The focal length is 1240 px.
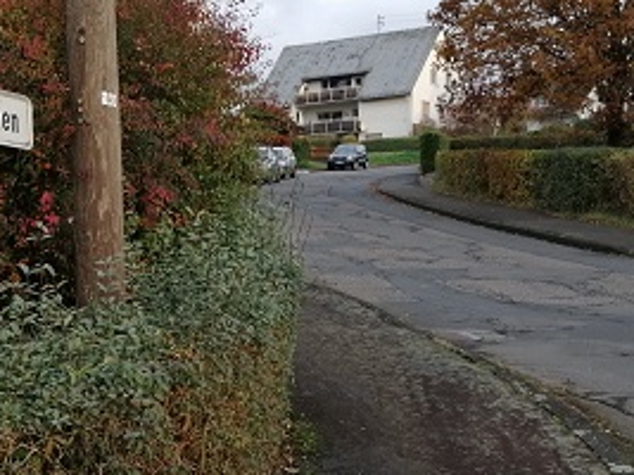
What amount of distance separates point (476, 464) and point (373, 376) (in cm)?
236

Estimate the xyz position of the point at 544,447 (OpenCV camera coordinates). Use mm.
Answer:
(1380, 1271, 7444)

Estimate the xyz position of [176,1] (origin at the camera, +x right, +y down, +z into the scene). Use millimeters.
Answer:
(-850, -1428, 7700)

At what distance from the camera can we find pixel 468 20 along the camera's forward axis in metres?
28.4

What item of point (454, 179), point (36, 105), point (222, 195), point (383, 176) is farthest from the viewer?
point (383, 176)

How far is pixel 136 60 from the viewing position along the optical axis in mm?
7297

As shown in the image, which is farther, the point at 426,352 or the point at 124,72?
the point at 426,352

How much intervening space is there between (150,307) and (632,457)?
3.42 m

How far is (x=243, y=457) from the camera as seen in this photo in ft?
17.1

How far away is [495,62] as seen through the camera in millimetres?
28165

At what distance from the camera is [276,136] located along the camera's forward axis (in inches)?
349

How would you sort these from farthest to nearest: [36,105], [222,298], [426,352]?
[426,352] > [36,105] > [222,298]

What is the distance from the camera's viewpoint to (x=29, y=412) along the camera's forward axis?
385 cm

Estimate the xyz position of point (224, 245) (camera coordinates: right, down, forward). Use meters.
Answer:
(-0.50, 0.05, 6.68)

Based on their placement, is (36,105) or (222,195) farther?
(222,195)

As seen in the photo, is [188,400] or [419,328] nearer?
[188,400]

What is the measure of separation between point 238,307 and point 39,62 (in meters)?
1.94

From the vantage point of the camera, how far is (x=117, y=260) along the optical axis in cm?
567

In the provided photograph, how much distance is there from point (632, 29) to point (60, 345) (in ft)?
78.3

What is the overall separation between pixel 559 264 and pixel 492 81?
1137 centimetres

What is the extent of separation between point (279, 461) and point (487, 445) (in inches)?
59.7

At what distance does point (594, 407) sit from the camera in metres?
8.78

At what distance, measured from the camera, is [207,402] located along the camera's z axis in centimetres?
470
